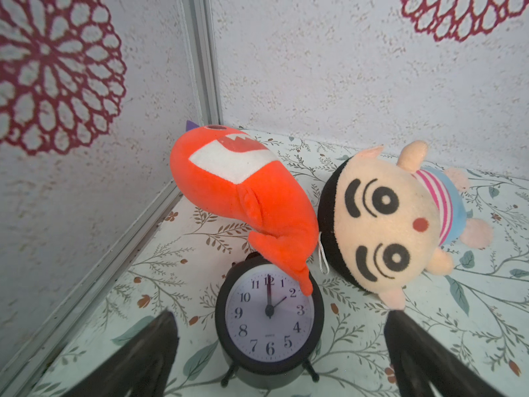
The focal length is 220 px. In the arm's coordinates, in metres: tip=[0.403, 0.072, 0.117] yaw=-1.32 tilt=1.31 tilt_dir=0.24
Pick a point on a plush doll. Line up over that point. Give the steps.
Plush doll: at (392, 211)
Spot straight below the gripper: (284, 369)
Gap right in the picture ~ 0.081 m
Gap up in the picture ~ 0.081 m
Picture right, in the arm's axes = (cos(yaw), sin(yaw)) = (cos(-1.32), sin(-1.32)) = (0.248, -0.969)
Picture up, in the arm's axes = (-sin(yaw), cos(yaw)) = (0.969, 0.248)
Move = gap right * picture right + gap up * picture up = 0.081 * (0.248, -0.969) + 0.081 * (0.969, 0.248) = (0.099, -0.058) m
Goal = tip + move = (0.403, 0.072) + (0.099, -0.058) = (0.502, 0.014) m
Length of the move = sqrt(0.099**2 + (-0.058)**2) = 0.115 m
Already lined up (within 0.02 m)? 0.115 >= 0.02, so no
